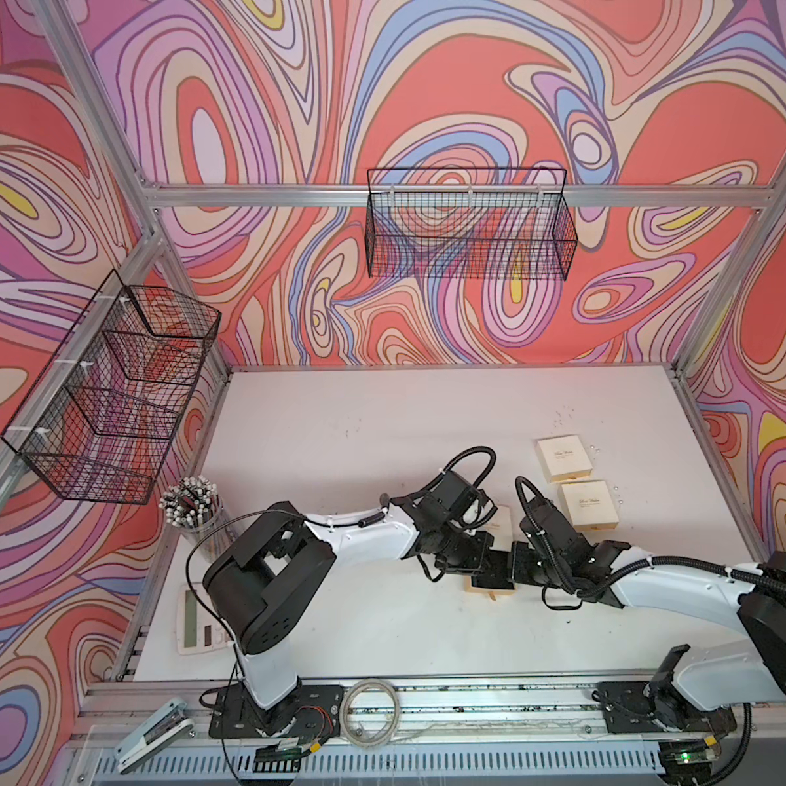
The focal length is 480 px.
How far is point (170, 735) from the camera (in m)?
0.70
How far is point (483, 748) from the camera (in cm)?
72.1
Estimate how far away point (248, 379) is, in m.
1.23
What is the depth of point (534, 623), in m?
0.84
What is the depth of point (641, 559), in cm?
60.6
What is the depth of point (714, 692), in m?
0.59
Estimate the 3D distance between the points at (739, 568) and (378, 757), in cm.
57.4
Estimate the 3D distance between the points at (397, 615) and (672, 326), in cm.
92.8
